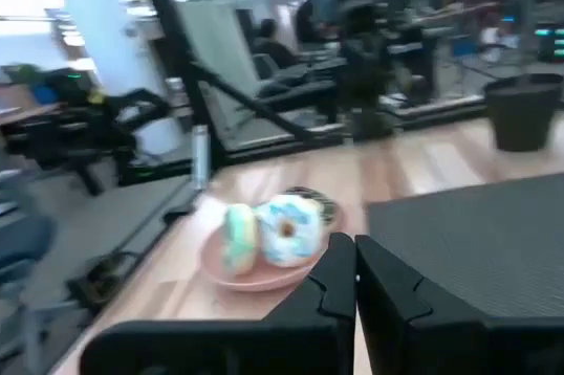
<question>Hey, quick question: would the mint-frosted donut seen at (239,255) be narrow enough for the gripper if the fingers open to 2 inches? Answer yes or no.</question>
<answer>Yes</answer>
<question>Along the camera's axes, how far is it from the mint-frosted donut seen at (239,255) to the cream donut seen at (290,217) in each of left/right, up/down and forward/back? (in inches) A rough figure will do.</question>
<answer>2 to the right; 2 up; 0 forward</answer>
